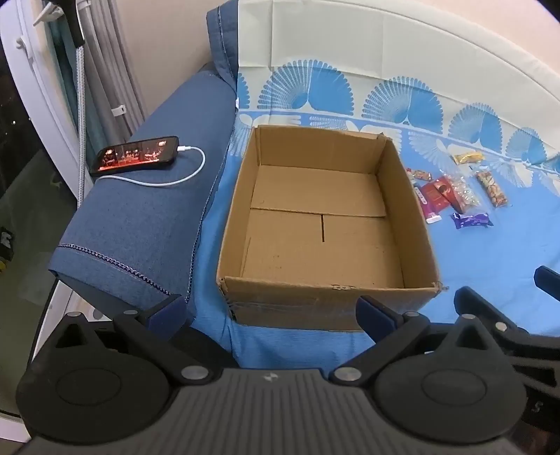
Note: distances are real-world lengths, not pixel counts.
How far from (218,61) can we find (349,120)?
412 mm

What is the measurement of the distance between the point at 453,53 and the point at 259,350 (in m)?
0.920

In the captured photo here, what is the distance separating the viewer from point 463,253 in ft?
1.441

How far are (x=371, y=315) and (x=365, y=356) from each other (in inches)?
2.08

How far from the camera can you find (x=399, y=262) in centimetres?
41.4

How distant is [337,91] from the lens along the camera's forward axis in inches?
24.74

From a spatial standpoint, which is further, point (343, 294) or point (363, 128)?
point (363, 128)

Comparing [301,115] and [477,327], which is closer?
[477,327]

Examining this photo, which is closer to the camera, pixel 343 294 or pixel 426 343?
pixel 426 343

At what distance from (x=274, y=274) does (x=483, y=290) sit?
418 millimetres

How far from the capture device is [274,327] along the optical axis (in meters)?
0.373

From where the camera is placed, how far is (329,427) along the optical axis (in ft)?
0.135

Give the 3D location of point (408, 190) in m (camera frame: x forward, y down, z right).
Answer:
(0.401, -0.075, 0.232)

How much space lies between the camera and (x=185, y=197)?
0.397 metres

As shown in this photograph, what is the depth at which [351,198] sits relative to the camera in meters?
0.504

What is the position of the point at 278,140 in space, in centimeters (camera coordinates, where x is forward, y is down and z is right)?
(50.7, -19.2, 1.0)

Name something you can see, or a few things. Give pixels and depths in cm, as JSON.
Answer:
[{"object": "empty open cardboard box", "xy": [416, 224], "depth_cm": 36.8}, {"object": "gold packet", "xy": [467, 157], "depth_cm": 60.1}, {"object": "phone", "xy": [134, 155], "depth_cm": 37.6}, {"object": "purple bar", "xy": [470, 220], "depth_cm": 48.0}, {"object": "nut bag", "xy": [491, 189], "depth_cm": 52.8}, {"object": "red packet", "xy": [434, 196], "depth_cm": 53.7}]

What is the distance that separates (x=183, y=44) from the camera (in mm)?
732
